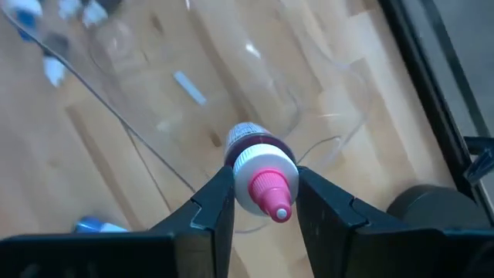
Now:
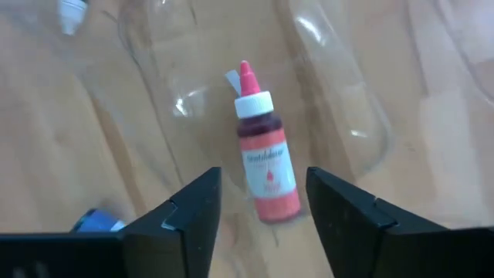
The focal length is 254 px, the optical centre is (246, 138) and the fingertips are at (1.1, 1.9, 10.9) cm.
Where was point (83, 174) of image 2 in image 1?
[76, 189]
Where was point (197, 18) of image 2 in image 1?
[149, 58]
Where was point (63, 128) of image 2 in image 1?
[56, 155]
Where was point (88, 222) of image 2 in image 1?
[83, 226]
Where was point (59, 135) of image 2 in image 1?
[53, 161]
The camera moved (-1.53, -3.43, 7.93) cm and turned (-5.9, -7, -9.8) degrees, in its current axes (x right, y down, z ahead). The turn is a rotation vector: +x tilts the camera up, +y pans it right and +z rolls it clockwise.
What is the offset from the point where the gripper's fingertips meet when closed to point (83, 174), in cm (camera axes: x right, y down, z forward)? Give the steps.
Same point in image 1: (76, 189)
Lens distortion: small
Without the rotation = (76, 189) rotated by (5.9, 7, 9.8) degrees = (115, 135)
Shift in y = 135 - 174 = -39 px
Pixels from centre = 135 - 138 = -3 px
Depth = (focal length * move down - pixels from centre * move ahead) / shift = (254 * (-3.43) - (-3) * 7.93) / (-39) = (-871.22 - (-23.79)) / (-39) = -847.43 / (-39) = 21.7 cm
Right of the camera ≈ -14.1 cm
Down from the camera ≈ 3.1 cm
Offset = (right, down, depth) - fingertips = (-14.1, 3.1, 21.7) - (1.1, 1.9, 10.9) = (-15.2, 1.2, 10.8) cm
Between the fingers? no
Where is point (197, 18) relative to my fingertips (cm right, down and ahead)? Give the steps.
Same point in image 1: (149, 58)
Lens distortion: small
Without the rotation = (149, 58) rotated by (5.9, 7, 9.8) degrees = (197, 19)
Shift in y = 19 - 18 = 1 px, too small to triangulate
Estimated depth ≈ 20.1 cm
Right of the camera = (x - centre x) * depth / focal length = (197 - 246) * 20.1 / 254 = -3.9 cm
Down from the camera = (y - centre y) * depth / focal length = (18 - 138) * 20.1 / 254 = -9.5 cm
Offset = (right, down, depth) - fingertips = (-3.9, -9.5, 20.1) - (1.1, 1.9, 10.9) = (-5.0, -11.4, 9.2) cm
Between the fingers? no
